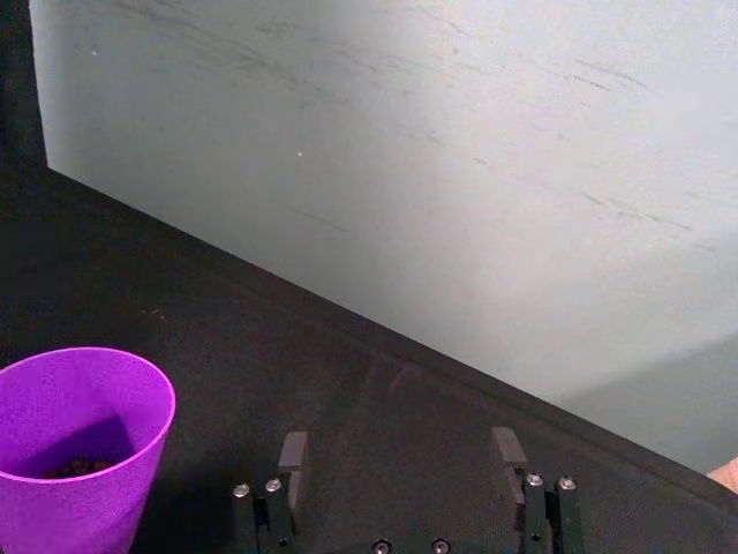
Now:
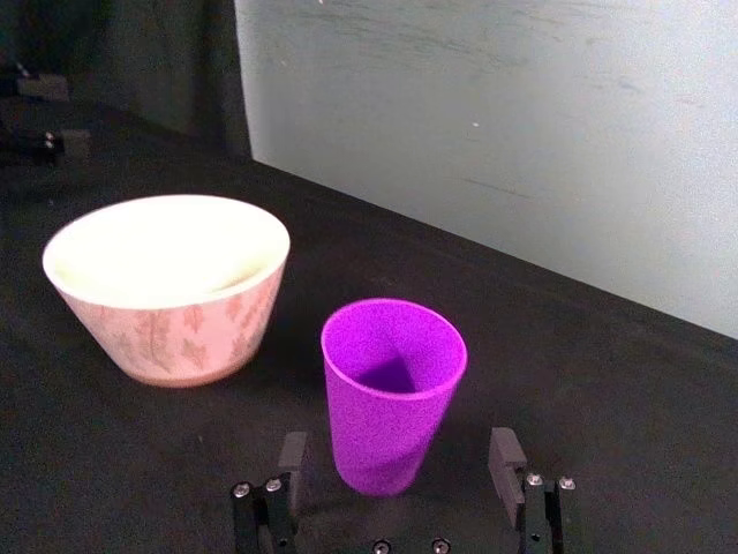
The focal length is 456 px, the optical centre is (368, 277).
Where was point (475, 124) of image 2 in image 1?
[300, 153]
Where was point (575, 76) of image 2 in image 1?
[392, 123]
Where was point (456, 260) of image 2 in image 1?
[249, 294]
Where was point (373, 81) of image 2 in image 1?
[196, 93]
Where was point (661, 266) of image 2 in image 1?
[459, 305]
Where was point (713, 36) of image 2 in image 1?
[498, 110]
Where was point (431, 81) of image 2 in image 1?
[258, 104]
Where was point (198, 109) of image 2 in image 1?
out of view
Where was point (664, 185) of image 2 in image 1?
[462, 232]
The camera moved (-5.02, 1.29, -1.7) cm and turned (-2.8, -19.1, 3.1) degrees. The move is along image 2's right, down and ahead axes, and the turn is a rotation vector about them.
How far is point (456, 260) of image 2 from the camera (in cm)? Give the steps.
In image 1: (249, 294)
Lens distortion: small
Without the rotation = (249, 294) rotated by (2.8, 19.1, -3.1) degrees = (404, 273)
Parallax in x = 404 - 456 = -52 px
Pixels from centre = 404 - 368 = 36 px
Depth = (focal length * move right - pixels from centre * move ahead) / parallax = (456 * (-5.02) - 36 * (-1.7)) / (-52) = (-2289.12 - (-61.2)) / (-52) = -2227.92 / (-52) = 42.8 cm
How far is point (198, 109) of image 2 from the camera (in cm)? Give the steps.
In image 1: out of view, so can't triangulate
Estimated depth ~ 88.0 cm
